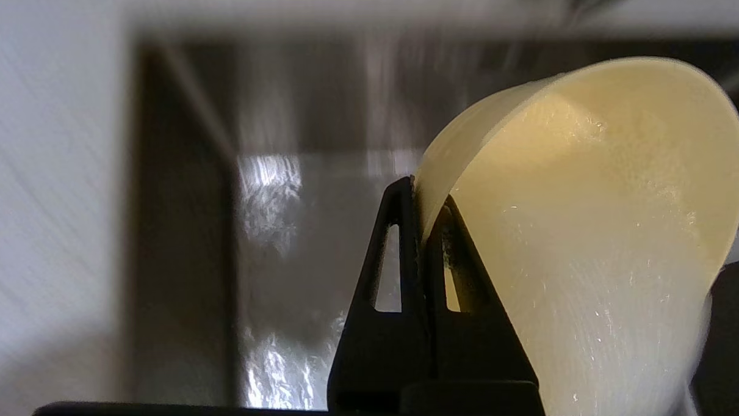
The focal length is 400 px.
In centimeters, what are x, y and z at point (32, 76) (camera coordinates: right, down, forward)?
(-19.3, -7.5, 22.8)

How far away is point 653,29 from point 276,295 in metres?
0.397

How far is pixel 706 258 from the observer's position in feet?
0.490

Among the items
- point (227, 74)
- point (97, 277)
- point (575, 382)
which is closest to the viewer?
point (575, 382)

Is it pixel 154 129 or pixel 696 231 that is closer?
pixel 696 231

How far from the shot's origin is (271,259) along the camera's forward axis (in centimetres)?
40.3

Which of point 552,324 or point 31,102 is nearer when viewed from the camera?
point 552,324

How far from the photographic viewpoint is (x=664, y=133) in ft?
0.466

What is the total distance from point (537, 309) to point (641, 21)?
27.8 cm

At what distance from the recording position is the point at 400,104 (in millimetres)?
332

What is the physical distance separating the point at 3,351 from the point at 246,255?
0.223 m

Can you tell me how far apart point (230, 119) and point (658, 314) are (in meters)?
0.307

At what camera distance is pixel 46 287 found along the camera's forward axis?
19.6 centimetres

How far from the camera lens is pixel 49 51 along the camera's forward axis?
0.234 meters

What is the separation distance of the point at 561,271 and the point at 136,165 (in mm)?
222

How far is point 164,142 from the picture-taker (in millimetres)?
250

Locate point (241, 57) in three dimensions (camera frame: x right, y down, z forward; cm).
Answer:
(-8.5, -10.1, 26.6)

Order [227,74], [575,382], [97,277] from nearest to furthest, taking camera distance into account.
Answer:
[575,382] < [97,277] < [227,74]

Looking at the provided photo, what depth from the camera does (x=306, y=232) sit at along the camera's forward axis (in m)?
0.413

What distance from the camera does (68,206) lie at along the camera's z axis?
0.209 metres

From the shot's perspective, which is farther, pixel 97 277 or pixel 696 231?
pixel 97 277

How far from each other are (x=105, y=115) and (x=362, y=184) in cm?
25.1

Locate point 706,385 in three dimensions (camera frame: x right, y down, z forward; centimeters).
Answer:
(35.6, 18.7, 40.6)
